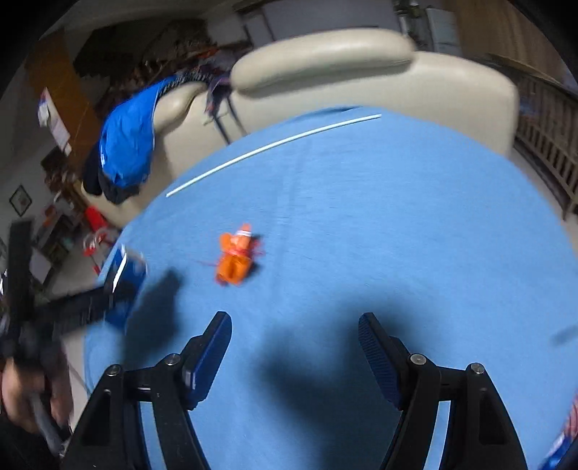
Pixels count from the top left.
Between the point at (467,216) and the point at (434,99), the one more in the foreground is the point at (467,216).
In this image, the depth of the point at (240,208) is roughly 0.34 m.
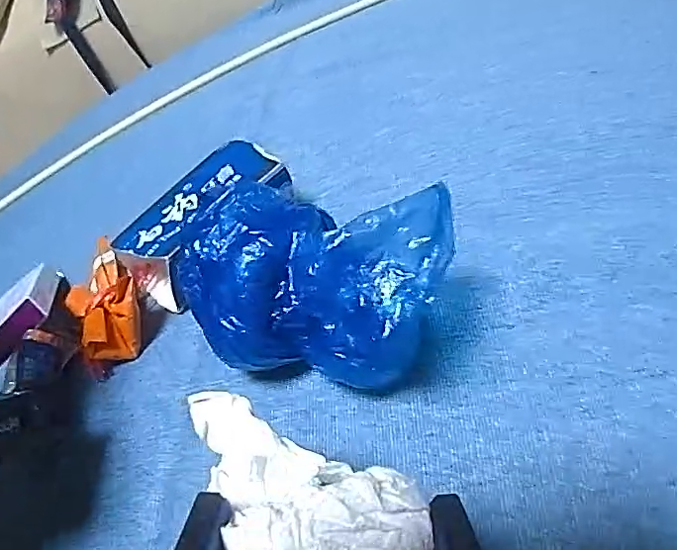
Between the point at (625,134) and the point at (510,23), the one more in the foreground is the point at (625,134).
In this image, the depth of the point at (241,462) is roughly 0.13 m.
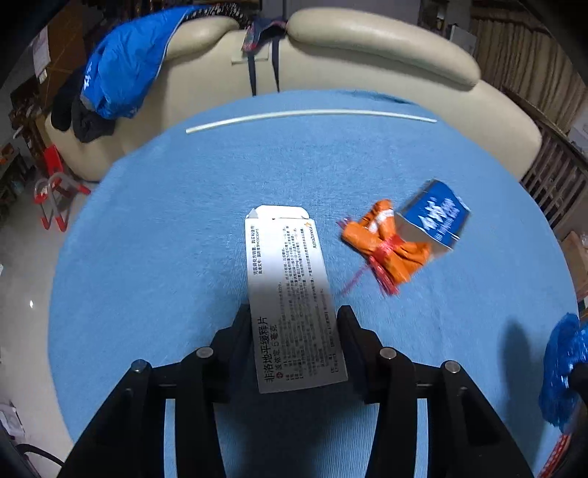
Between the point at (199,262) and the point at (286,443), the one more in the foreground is the point at (286,443).
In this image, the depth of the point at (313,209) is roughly 0.22 m.
